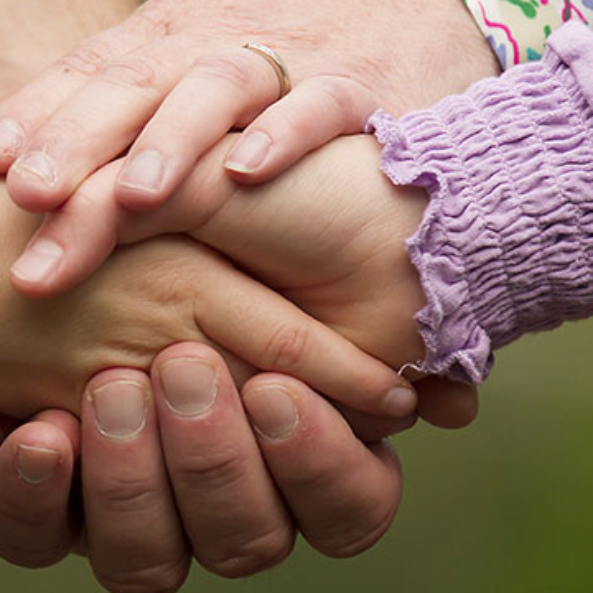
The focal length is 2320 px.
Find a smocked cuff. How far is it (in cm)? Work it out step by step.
Pixel: (513, 216)
Edges: (486, 374), (506, 74)
Size in pixels = √((506 - 486)² + (374 - 74)²) = 301 px
Physical size ≈ 6.9 cm
Depth = focal length · physical size / size in pixels = 2320 · 6.9 / 301 = 53.2 cm
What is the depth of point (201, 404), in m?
0.56
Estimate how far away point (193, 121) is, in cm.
54.1
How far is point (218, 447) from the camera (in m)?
0.56
